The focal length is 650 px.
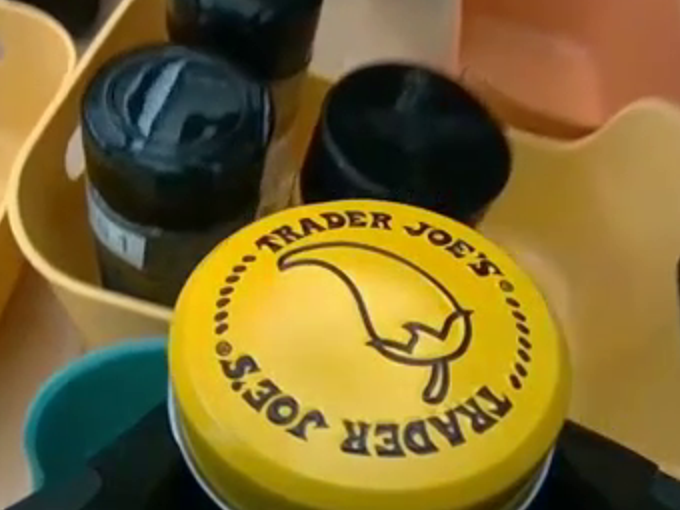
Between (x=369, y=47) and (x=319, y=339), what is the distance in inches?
12.24

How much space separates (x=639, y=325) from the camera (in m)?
0.239

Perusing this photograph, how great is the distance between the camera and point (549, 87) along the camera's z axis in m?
0.367

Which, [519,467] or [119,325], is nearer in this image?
[519,467]

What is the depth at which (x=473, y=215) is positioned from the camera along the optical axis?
13.7 cm

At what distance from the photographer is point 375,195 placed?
0.435 feet

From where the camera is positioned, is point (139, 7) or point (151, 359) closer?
point (151, 359)

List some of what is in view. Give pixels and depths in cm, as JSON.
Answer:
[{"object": "yellow-capped jar", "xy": [365, 399], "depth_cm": 6.5}]

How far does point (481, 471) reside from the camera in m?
0.062

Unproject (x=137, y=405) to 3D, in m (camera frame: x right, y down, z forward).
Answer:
(-0.045, 0.033, 0.137)

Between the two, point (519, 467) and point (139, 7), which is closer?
point (519, 467)

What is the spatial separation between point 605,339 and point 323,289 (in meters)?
0.203

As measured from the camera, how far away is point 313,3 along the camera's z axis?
0.181m

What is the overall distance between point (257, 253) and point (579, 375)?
0.655 feet

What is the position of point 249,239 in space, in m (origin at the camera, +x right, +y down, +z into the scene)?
(-0.011, -0.002, 0.079)

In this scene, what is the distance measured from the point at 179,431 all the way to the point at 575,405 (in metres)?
0.199

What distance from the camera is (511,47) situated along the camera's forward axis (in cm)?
37.9

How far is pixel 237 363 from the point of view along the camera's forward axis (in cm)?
6.7
